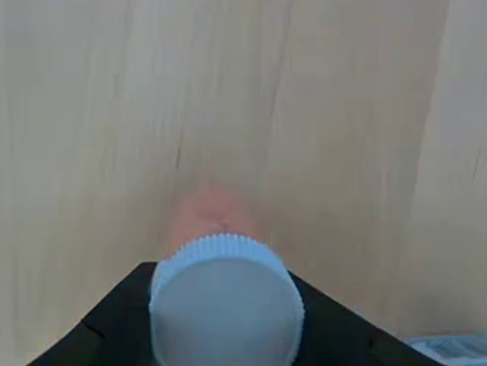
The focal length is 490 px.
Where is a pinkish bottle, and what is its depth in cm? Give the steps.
Pixel: (226, 325)
Endpoints: (151, 293), (298, 293)
Size in pixels = 298 - 151 = 147 px
Real size ≈ 2.4 cm
Distance from the camera = focal length · real size / size in pixels = 490 · 2.4 / 147 = 8.0 cm
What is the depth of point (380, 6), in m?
0.145
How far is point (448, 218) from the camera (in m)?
0.147
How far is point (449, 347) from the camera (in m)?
0.136
